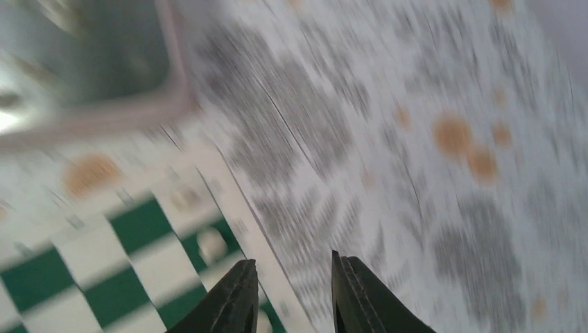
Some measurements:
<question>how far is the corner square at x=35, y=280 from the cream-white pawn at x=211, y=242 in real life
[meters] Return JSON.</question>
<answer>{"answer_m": 0.121}</answer>
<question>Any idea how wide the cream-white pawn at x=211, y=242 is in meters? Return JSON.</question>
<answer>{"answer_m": 0.019}</answer>
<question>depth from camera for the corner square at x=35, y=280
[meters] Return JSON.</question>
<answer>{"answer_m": 0.206}</answer>
